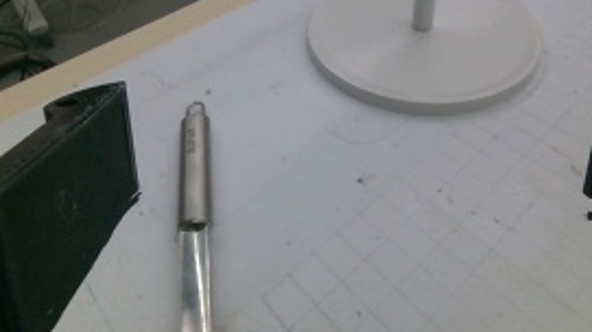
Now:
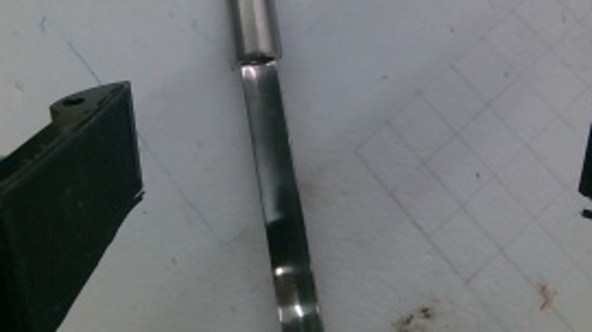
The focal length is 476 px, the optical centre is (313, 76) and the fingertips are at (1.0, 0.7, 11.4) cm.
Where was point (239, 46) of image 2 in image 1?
[181, 216]
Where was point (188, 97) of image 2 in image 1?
[137, 261]
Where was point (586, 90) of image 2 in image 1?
[437, 246]
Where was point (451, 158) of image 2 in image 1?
[337, 300]
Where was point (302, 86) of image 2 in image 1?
[226, 251]
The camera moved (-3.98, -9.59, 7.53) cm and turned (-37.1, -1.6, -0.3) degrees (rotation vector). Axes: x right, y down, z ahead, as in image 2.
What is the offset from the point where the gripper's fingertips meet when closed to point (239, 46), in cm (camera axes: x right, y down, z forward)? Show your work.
Same point in image 1: (181, 216)
Lens distortion: small
Corrected for the turn = (181, 216) rotated by (37.1, 1.6, 0.3) degrees = (193, -105)
Parallax in y = -105 − 46 = -151 px
Pixels from centre = -105 − 76 = -181 px
Depth = (focal length × move down − pixels from centre × move ahead) ÷ parallax = (476 × (-9.59) − (-181) × 7.53) ÷ (-151) = (-4564.84 − (-1362.93)) ÷ (-151) = -3201.91 ÷ (-151) = 21.2 cm
Right of the camera = (x − centre x) × depth ÷ focal length = (239 − 313) × 21.2 ÷ 476 = -3.3 cm
Down from the camera = (y − centre y) × depth ÷ focal length = (46 − 76) × 21.2 ÷ 476 = -1.3 cm
Offset = (right, down, depth) − fingertips = (-3.3, -1.3, 21.2) − (1.0, 0.7, 11.4) = (-4.3, -2.0, 9.8) cm
Between the fingers? no
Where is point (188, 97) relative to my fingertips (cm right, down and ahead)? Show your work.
Same point in image 1: (137, 261)
Lens distortion: small
Corrected for the turn = (137, 261) rotated by (37.1, 1.6, 0.3) degrees = (157, -60)
Parallax in y = -60 − 97 = -157 px
Pixels from centre = -60 − 76 = -136 px
Depth = (focal length × move down − pixels from centre × move ahead) ÷ parallax = (476 × (-9.59) − (-136) × 7.53) ÷ (-157) = (-4564.84 − (-1024.08)) ÷ (-157) = -3540.76 ÷ (-157) = 22.6 cm
Right of the camera = (x − centre x) × depth ÷ focal length = (188 − 313) × 22.6 ÷ 476 = -5.9 cm
Down from the camera = (y − centre y) × depth ÷ focal length = (97 − 76) × 22.6 ÷ 476 = 1.0 cm
Offset = (right, down, depth) − fingertips = (-5.9, 1.0, 22.6) − (1.0, 0.7, 11.4) = (-6.9, 0.3, 11.2) cm
Between the fingers? no
